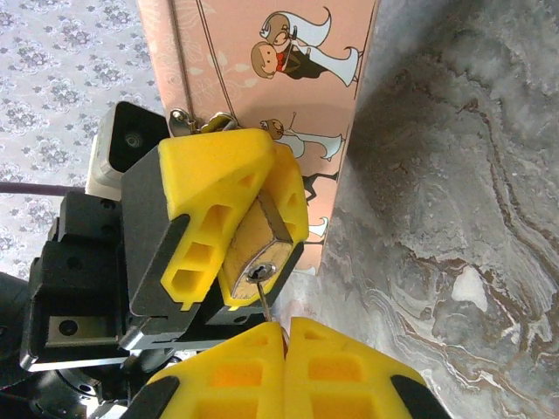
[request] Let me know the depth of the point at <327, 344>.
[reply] I'd estimate 0.076 m.
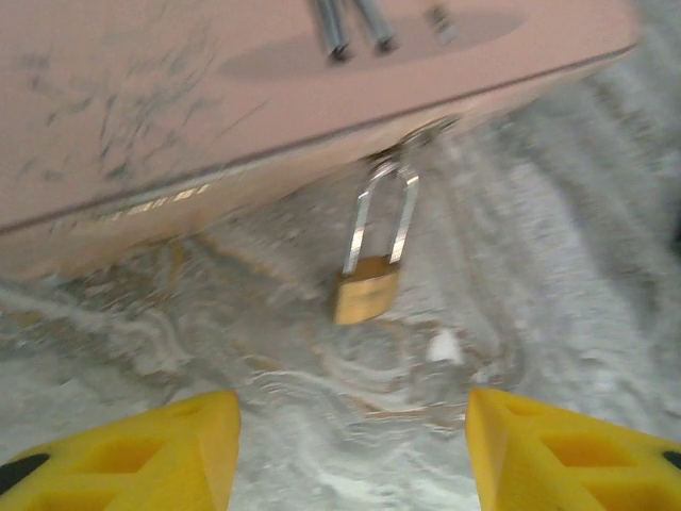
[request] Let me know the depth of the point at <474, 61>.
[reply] I'd estimate 0.121 m.
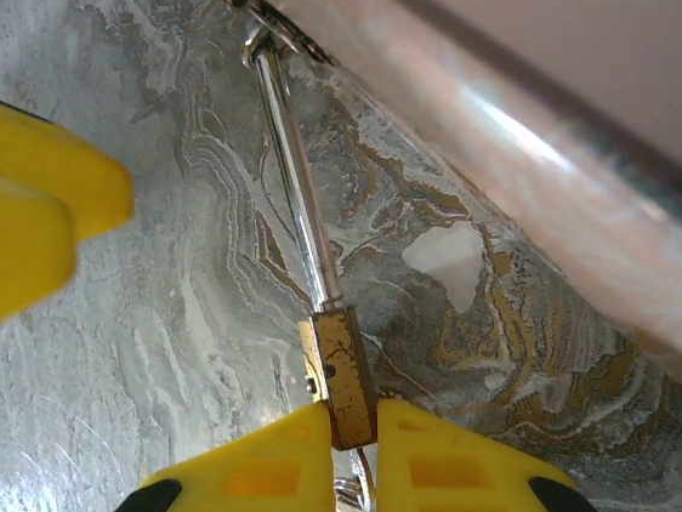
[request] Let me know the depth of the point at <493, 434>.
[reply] I'd estimate 0.101 m.
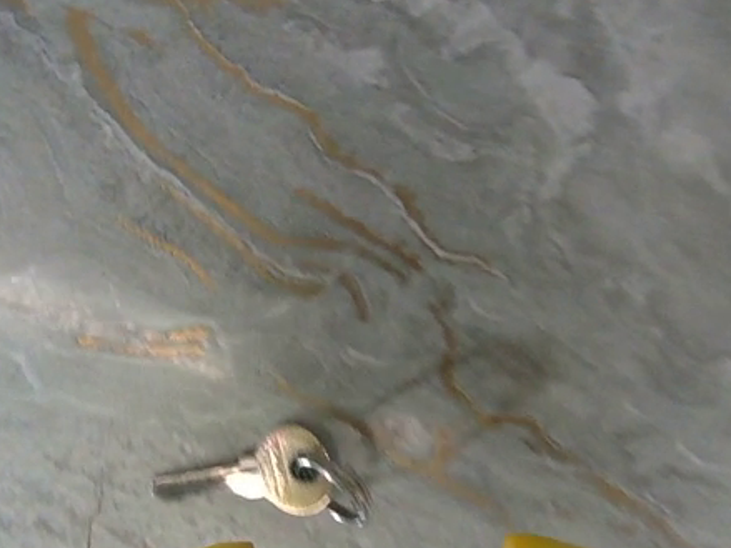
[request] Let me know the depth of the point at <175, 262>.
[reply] I'd estimate 0.101 m.
